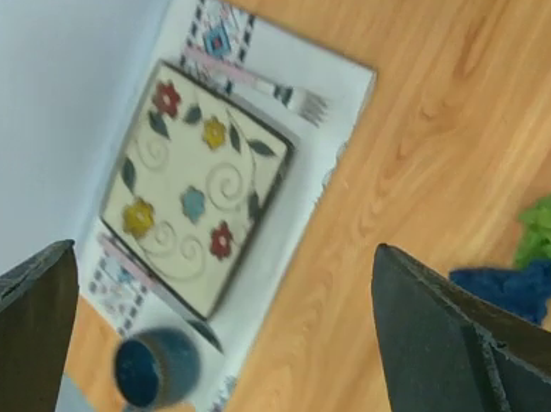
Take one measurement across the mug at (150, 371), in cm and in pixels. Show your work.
True size ≈ 9.2 cm
Edge pixels: (118, 387), (196, 349)
Size in pixels = √((196 − 118)² + (387 − 349)²) = 87 px
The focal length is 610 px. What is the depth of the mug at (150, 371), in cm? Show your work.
Distance = focal length × true size / size in pixels = 610 × 9.2 / 87 = 64.5 cm
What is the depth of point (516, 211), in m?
0.46
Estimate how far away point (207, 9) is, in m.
0.67
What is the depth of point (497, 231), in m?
0.47
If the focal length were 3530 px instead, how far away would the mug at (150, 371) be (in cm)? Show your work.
Distance = focal length × true size / size in pixels = 3530 × 9.2 / 87 = 373.3 cm
